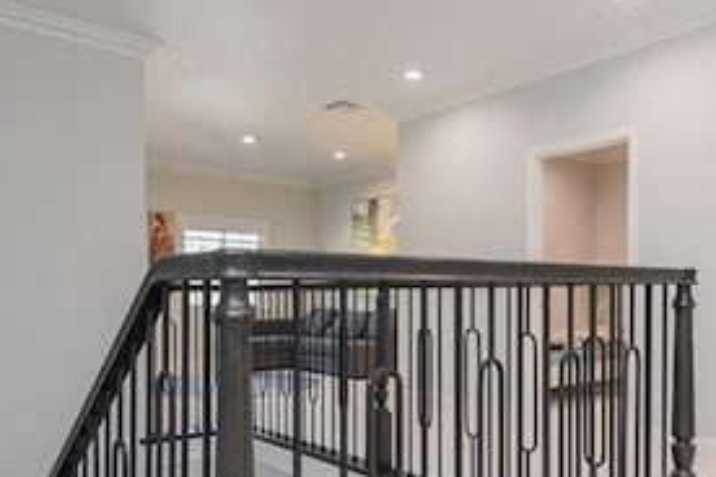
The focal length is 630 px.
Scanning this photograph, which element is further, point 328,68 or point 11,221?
point 328,68

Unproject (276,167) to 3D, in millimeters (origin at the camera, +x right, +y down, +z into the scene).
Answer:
(-1025, -869, 8345)

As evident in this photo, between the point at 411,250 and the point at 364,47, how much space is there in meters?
1.95

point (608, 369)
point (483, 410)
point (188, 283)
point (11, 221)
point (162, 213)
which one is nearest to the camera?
point (188, 283)

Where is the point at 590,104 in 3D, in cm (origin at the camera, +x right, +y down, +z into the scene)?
(159, -88, 427)

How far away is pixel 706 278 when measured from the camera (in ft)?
11.5

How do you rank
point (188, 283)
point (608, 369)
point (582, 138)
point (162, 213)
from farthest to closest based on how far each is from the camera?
point (162, 213)
point (582, 138)
point (608, 369)
point (188, 283)

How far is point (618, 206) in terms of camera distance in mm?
5839

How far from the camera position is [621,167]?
19.3 ft

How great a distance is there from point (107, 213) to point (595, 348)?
3.11 metres

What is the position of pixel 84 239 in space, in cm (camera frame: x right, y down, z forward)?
(-161, 4, 383)

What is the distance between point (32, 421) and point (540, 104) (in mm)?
3886

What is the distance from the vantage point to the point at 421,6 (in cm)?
369

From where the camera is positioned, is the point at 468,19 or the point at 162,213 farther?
the point at 162,213

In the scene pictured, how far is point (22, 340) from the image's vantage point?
3564 millimetres

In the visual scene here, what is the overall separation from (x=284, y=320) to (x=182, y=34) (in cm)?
221

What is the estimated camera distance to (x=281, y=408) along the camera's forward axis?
15.7ft

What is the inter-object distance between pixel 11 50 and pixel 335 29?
1.83 m

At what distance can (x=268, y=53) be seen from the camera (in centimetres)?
442

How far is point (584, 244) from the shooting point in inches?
209

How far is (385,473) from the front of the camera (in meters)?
3.03

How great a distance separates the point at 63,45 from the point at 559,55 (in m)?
3.12

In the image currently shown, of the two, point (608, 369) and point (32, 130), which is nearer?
point (608, 369)
